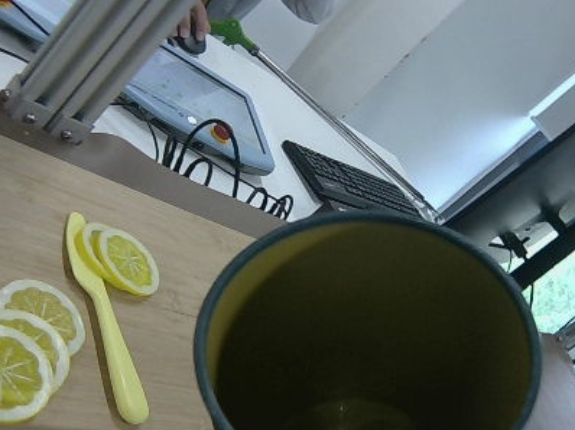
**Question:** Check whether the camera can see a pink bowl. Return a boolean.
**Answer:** false

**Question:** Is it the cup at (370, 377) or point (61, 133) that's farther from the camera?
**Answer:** point (61, 133)

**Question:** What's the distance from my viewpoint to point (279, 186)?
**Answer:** approx. 1.126 m

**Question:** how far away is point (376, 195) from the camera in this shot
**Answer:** approx. 1.398 m

